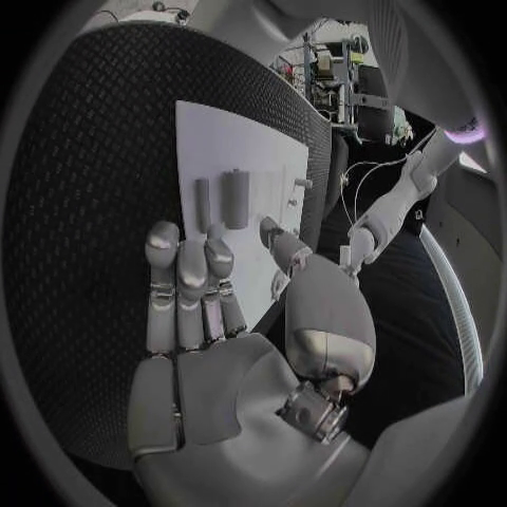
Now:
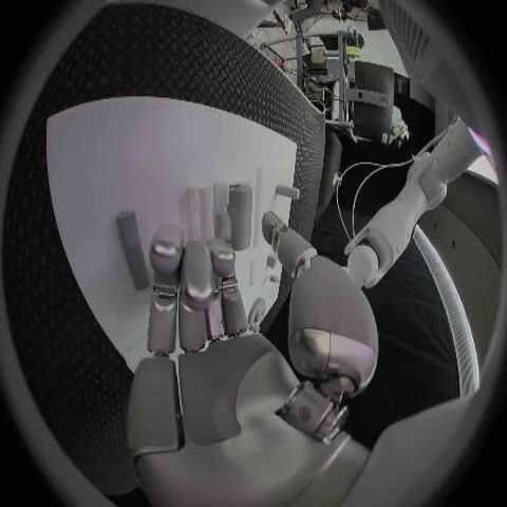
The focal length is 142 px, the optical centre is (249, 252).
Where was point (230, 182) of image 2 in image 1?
[268, 174]
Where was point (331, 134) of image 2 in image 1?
[337, 136]
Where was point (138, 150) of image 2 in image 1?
[225, 147]
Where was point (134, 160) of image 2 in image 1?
[223, 152]
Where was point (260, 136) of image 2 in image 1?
[284, 145]
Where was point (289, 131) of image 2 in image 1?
[303, 139]
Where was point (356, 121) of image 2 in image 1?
[361, 124]
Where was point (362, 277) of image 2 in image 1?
[362, 253]
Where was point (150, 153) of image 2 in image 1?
[231, 150]
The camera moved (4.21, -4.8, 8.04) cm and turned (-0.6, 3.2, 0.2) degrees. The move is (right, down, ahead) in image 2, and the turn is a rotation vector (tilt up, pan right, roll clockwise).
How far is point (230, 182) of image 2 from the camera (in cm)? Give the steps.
Match in image 1: (268, 174)
Lens distortion: too large to triangulate
Estimated depth ~ 15.8 cm
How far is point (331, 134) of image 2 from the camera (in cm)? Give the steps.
Match in image 1: (337, 136)
Lens distortion: too large to triangulate
Estimated depth ~ 96.6 cm
